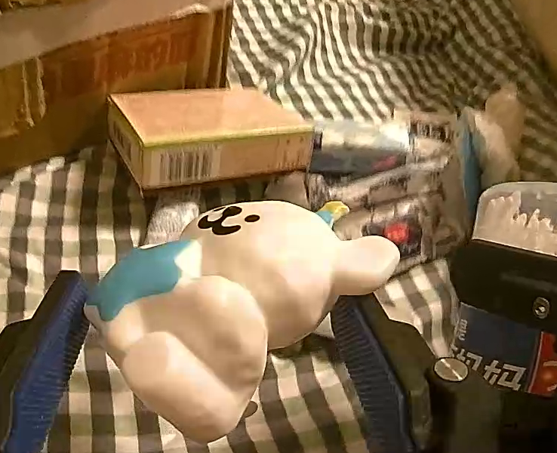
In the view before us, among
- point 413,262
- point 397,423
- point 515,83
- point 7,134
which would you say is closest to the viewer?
point 397,423

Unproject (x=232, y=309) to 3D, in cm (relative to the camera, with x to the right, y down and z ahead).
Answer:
(-0.8, 1.6, 8.5)

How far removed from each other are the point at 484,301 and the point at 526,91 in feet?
1.14

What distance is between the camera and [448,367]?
84mm

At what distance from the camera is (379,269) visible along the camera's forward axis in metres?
0.10

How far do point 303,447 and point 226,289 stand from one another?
0.12m

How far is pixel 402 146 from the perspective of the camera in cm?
27.5

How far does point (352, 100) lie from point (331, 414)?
26.9cm

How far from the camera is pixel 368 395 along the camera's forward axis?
0.307 ft

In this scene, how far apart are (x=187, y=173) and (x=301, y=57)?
0.668ft

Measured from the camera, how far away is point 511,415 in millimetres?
75

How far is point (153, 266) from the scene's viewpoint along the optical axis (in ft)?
0.30

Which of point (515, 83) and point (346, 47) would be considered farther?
point (346, 47)

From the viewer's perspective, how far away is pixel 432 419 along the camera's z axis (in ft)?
0.25

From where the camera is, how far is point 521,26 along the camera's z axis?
1.350 feet

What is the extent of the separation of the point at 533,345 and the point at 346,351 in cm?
5.1

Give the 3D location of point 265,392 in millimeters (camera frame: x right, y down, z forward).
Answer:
(-4, 74, 198)

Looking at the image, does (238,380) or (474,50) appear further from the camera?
(474,50)

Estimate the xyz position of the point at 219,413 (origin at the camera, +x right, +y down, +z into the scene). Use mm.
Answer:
(-10, 37, 85)

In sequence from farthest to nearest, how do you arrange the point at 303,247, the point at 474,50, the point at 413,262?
the point at 474,50 → the point at 413,262 → the point at 303,247

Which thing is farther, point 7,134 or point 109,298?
point 7,134

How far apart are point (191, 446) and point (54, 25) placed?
20.1 cm

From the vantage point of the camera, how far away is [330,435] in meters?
0.19
